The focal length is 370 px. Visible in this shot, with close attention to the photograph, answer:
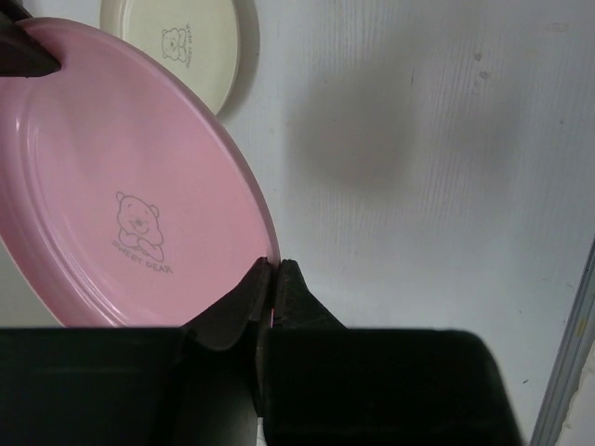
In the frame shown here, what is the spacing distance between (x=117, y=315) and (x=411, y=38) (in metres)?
0.307

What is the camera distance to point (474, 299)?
1.150 ft

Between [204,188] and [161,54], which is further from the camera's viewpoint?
[161,54]

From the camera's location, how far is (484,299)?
1.134ft

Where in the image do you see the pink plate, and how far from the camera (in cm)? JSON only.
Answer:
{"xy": [131, 186], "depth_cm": 17.5}

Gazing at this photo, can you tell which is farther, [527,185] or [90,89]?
[527,185]

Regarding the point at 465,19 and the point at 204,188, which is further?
the point at 465,19

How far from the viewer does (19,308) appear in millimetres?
592

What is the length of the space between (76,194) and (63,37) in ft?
0.267

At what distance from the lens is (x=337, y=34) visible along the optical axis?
1.083 ft

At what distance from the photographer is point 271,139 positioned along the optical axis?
395 millimetres

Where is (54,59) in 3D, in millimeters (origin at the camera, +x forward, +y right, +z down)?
(154, -101, -72)

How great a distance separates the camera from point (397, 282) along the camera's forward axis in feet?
1.252

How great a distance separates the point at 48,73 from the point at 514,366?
431 millimetres

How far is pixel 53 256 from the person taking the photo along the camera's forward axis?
0.218 metres

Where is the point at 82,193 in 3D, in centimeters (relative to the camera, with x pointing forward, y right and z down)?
(19.3, -11.1, -1.7)

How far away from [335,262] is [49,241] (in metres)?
0.275

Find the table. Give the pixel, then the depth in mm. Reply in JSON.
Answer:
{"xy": [418, 167], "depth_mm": 335}

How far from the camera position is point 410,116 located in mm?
324
